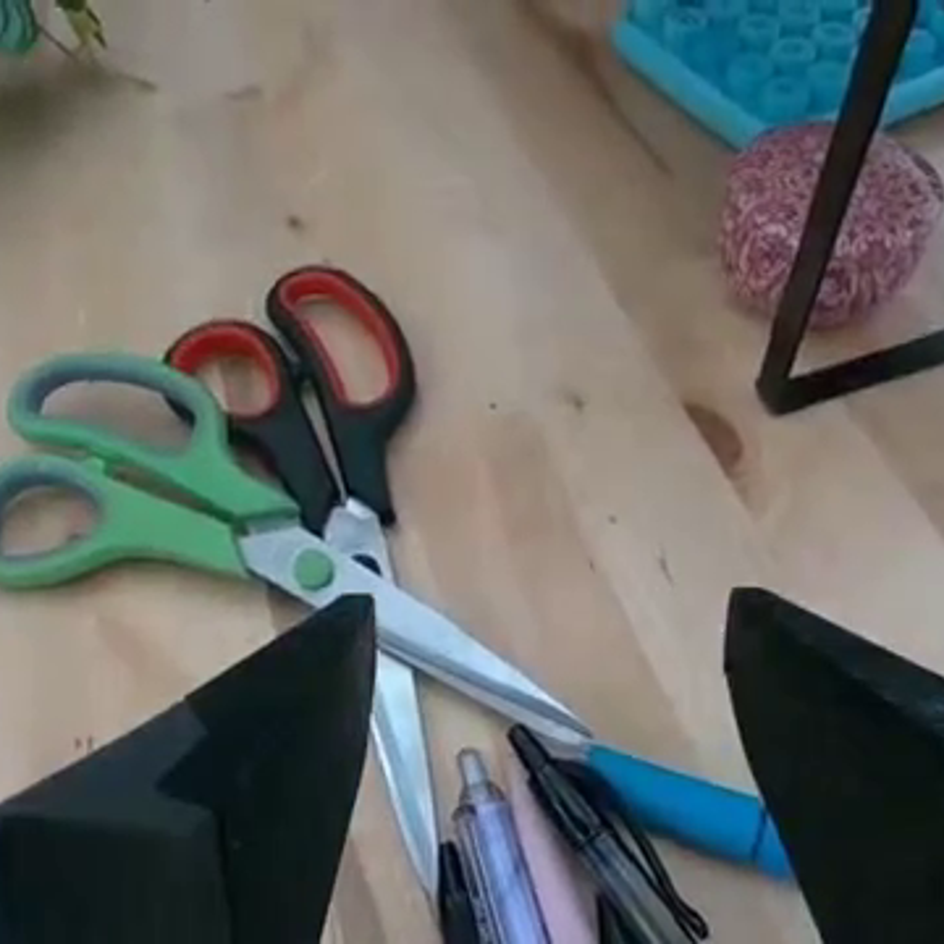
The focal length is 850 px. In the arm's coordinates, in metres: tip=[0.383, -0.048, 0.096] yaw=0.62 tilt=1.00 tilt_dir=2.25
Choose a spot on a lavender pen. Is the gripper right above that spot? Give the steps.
Lavender pen: pixel (483, 824)
Spot straight below the gripper: (555, 823)
Offset right in the picture ≈ -0.016 m
Offset up in the picture ≈ -0.001 m
Picture right, in the arm's axes = (cos(yaw), sin(yaw)) = (cos(0.62), sin(0.62)) = (0.814, 0.581)
Picture up, in the arm's axes = (-sin(yaw), cos(yaw)) = (-0.581, 0.814)
Move = offset right · picture right + offset up · picture up = -0.016 · (0.814, 0.581) + (-0.001) · (-0.581, 0.814) = (-0.012, -0.010) m
New position = tip + move = (0.383, -0.048) + (-0.012, -0.010) = (0.371, -0.058) m
Length of the move = √((-0.012)² + (-0.010)²) = 0.016 m
Lined up (within 0.02 m)? 0.016 < 0.02, so yes
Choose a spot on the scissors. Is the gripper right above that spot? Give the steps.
Scissors: pixel (344, 510)
Spot straight below the gripper: (555, 823)
Offset right in the picture ≈ -0.053 m
Offset up in the picture ≈ 0.084 m
Picture right, in the arm's axes = (cos(yaw), sin(yaw)) = (cos(0.62), sin(0.62)) = (0.814, 0.581)
Picture up, in the arm's axes = (-sin(yaw), cos(yaw)) = (-0.581, 0.814)
Move = offset right · picture right + offset up · picture up = -0.053 · (0.814, 0.581) + 0.084 · (-0.581, 0.814) = (-0.092, 0.038) m
New position = tip + move = (0.383, -0.048) + (-0.092, 0.038) = (0.291, -0.010) m
Length of the move = √((-0.092)² + 0.038²) = 0.100 m
Lined up (within 0.02 m)? 0.100 ≥ 0.02, so no
